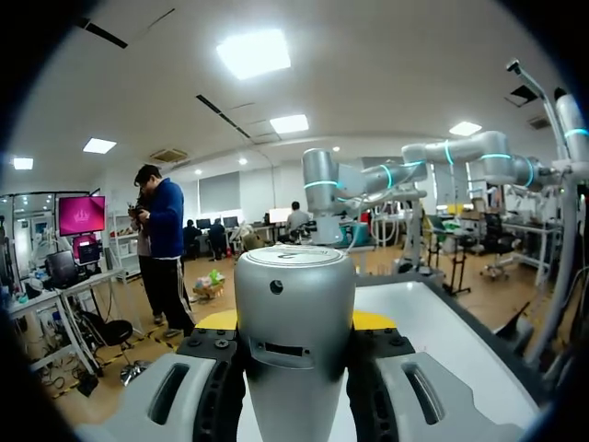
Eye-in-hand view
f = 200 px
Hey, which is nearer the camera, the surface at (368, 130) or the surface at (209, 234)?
surface at (368, 130)

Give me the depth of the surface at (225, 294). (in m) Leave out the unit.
2.59

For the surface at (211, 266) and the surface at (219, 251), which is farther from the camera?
surface at (219, 251)

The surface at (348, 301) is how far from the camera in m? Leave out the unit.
0.07

